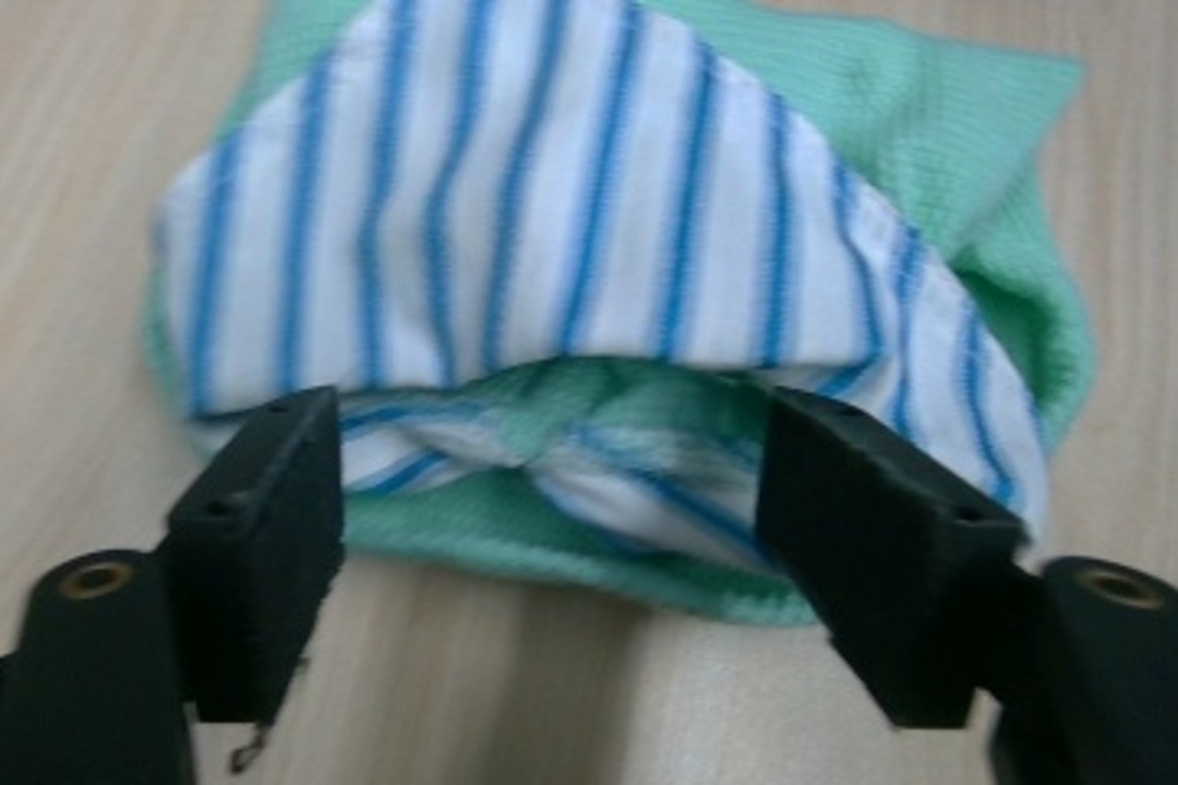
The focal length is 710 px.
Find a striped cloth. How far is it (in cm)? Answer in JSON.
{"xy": [528, 188], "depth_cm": 9.6}
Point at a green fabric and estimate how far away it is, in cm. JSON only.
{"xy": [937, 109], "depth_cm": 14.1}
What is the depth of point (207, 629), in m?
0.07
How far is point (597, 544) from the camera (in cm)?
12.5
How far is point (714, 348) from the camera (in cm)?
9.3
